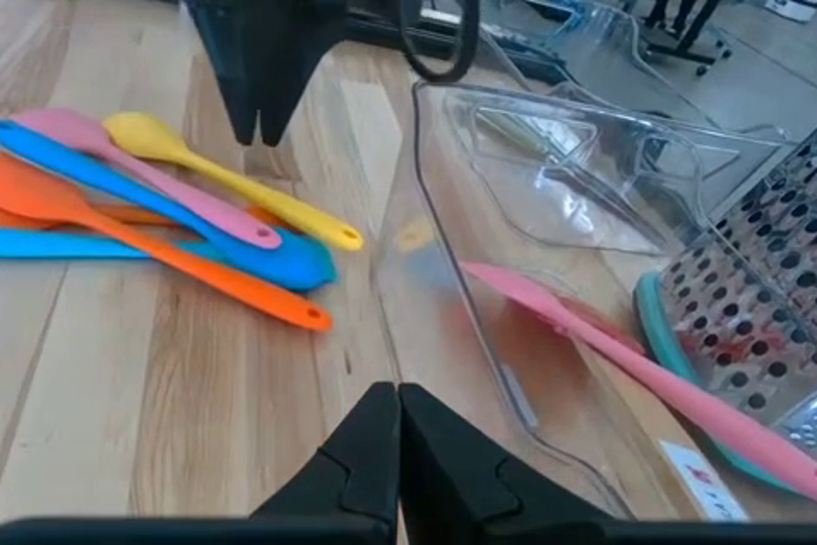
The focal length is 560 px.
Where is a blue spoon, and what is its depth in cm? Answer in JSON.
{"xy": [293, 264], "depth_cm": 29.7}
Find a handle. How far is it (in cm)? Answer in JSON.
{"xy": [319, 223], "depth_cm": 31.2}
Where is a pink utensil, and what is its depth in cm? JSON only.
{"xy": [64, 125], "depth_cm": 34.3}
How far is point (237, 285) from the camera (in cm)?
28.1
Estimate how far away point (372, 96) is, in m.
0.51
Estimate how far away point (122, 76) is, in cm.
42.6
